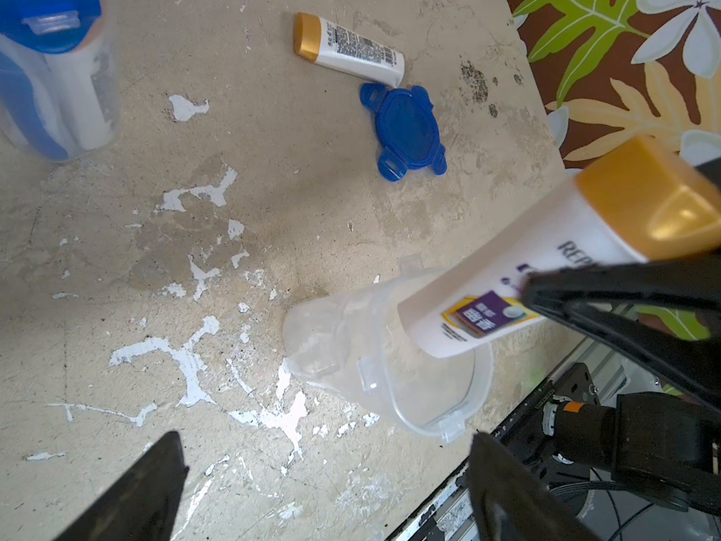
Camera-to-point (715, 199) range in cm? 10.9 centimeters
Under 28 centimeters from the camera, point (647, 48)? No
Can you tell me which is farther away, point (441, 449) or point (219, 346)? Point (441, 449)
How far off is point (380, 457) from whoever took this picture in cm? 31.4 centimeters
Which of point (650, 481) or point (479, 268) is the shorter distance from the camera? Point (479, 268)
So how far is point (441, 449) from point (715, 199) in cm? 30.8 centimeters
